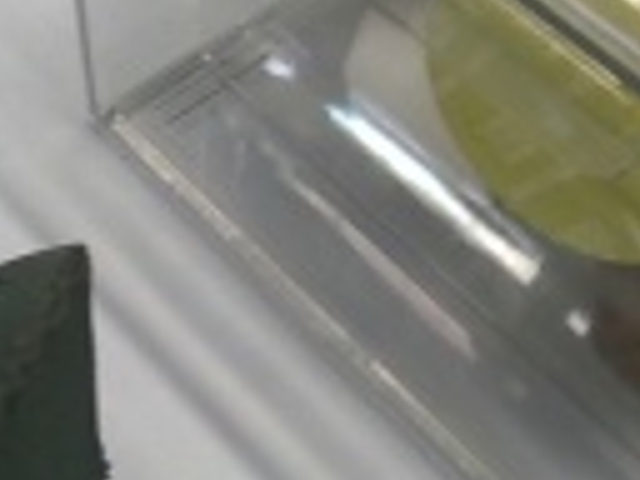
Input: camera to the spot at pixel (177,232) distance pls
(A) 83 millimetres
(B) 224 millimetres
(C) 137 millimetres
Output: B
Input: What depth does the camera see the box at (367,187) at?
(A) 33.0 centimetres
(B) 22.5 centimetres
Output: B
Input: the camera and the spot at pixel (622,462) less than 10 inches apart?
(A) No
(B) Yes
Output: B
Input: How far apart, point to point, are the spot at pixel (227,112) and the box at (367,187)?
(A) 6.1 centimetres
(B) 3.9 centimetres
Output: B
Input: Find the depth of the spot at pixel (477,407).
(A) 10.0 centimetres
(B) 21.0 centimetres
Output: B
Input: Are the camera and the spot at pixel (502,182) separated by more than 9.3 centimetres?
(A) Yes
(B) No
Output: A
